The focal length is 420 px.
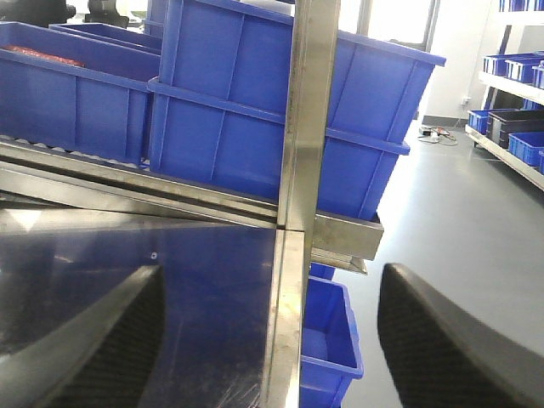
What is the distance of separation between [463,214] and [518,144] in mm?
883

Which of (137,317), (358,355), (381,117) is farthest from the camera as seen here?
(358,355)

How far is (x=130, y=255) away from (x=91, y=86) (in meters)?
0.369

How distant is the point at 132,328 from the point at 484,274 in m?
2.505

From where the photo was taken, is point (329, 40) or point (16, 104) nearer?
point (329, 40)

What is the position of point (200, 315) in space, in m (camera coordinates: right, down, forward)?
(-0.086, 0.152, 0.512)

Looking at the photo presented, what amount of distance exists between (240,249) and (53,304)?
267mm

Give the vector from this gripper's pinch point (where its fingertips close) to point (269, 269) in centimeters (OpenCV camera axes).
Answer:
(-0.3, 8.6, 49.4)

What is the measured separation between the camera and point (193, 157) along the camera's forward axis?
2.640 feet

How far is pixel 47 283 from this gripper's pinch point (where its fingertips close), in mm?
516

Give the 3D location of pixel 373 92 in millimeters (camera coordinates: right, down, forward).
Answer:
(180, -172, 737)

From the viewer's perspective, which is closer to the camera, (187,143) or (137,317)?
(137,317)

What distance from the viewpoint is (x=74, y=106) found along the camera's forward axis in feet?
2.692

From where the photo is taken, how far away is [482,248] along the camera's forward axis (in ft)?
8.303

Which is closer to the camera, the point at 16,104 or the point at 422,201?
the point at 16,104

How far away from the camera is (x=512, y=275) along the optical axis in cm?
227.3

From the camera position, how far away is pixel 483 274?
226.2 centimetres

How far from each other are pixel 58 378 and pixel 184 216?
2.300ft

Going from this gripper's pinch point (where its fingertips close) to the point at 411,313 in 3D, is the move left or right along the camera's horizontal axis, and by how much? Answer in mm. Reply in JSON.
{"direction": "right", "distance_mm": 31}

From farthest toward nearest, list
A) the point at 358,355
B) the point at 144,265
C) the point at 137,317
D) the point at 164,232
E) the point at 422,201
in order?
the point at 422,201 → the point at 358,355 → the point at 164,232 → the point at 144,265 → the point at 137,317

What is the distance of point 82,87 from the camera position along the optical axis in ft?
2.634

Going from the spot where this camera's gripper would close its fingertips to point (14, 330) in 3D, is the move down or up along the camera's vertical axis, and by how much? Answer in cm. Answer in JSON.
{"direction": "down", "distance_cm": 12.2}

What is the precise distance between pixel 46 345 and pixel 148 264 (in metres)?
0.541

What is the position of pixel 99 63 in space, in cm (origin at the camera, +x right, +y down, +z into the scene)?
(-44.0, -32.9, 109.2)

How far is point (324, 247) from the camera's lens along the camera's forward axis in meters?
0.803

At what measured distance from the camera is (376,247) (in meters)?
0.790

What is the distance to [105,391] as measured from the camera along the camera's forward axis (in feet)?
0.249
